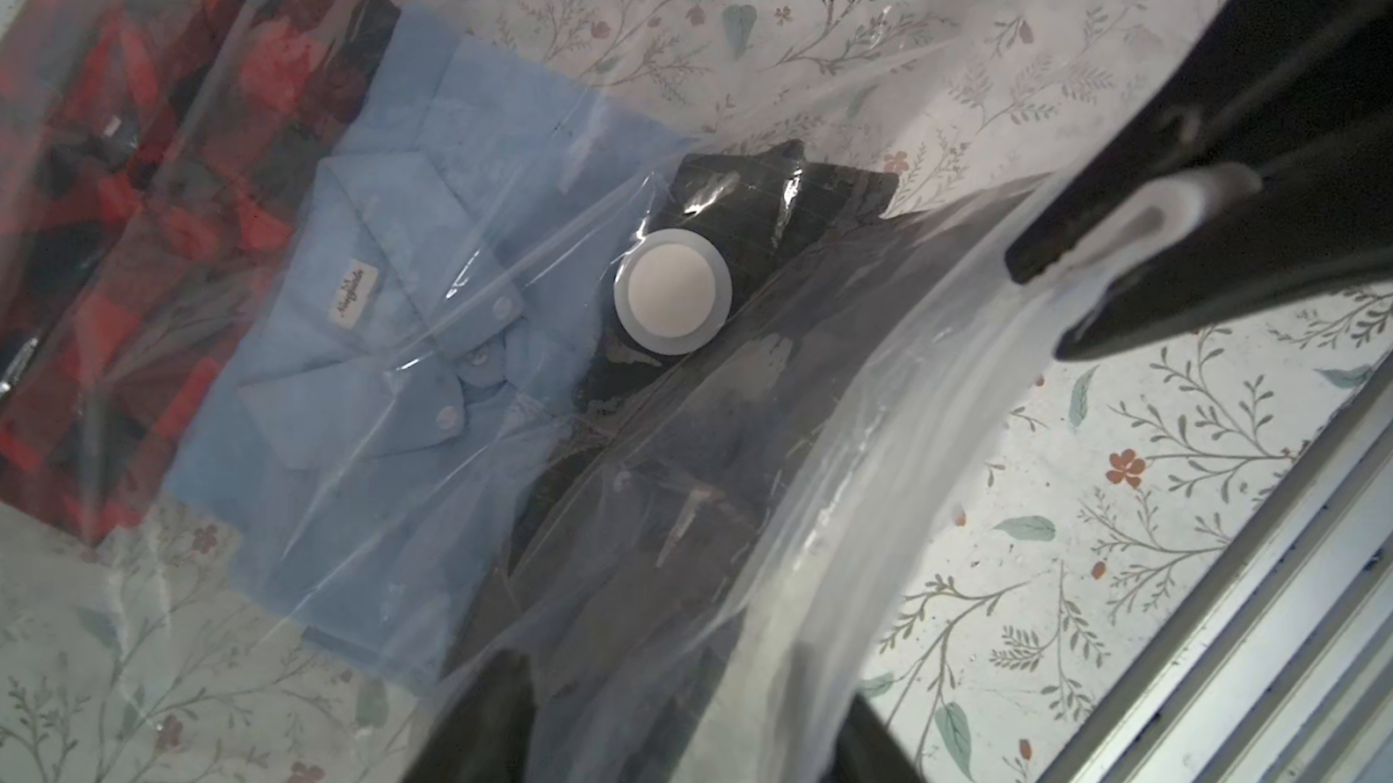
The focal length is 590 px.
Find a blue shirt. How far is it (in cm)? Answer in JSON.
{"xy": [378, 429], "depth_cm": 31.0}
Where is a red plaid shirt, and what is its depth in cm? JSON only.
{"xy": [155, 111], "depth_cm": 31.9}
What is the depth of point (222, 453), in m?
0.313
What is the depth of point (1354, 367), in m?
0.293
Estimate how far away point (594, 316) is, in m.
0.310
